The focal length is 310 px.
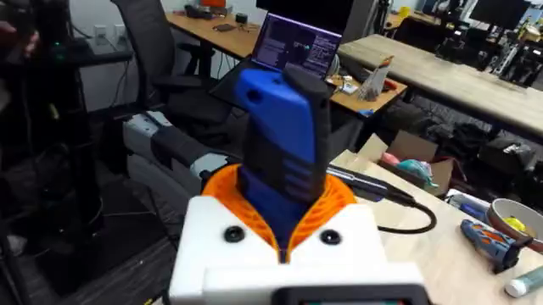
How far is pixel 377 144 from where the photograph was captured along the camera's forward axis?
3.728 feet

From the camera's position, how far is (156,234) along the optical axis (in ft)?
5.226

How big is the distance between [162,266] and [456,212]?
126.8 centimetres

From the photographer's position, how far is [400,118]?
8.291 ft

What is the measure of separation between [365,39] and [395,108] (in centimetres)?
63.5

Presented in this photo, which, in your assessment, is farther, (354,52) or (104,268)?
(354,52)

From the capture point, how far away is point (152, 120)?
0.495 metres

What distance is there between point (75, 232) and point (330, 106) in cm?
136.8

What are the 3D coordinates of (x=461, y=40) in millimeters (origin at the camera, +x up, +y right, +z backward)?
(822, 1417, -2365)

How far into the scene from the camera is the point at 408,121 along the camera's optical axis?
2.517 meters

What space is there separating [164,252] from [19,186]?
90.3 centimetres

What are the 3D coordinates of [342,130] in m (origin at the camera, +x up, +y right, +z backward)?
(0.094, 0.357, -1.656)

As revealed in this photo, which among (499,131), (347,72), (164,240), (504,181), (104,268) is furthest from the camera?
(499,131)

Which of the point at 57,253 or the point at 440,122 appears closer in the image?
the point at 57,253

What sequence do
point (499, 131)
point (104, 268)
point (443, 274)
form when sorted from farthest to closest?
point (499, 131) > point (104, 268) > point (443, 274)

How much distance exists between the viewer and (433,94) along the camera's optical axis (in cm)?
192.8

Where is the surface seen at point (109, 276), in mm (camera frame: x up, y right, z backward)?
(-573, -733, -1373)

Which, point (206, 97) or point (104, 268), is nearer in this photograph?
point (104, 268)

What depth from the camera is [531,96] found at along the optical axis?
2.167 metres

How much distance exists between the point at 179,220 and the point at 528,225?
1481 mm

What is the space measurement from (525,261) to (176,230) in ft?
4.731

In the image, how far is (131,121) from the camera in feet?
1.576

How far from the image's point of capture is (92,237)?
1.503 metres
